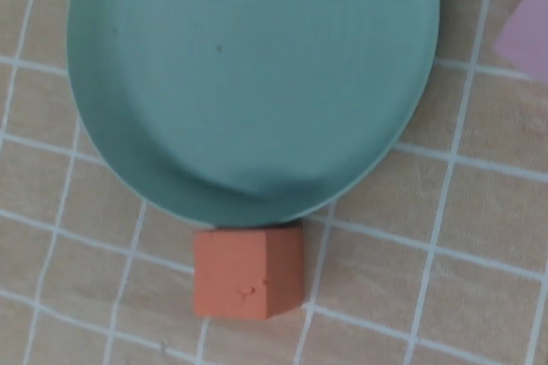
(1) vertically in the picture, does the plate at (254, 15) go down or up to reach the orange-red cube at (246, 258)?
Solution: down
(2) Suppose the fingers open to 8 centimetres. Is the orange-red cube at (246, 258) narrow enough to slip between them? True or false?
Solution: true
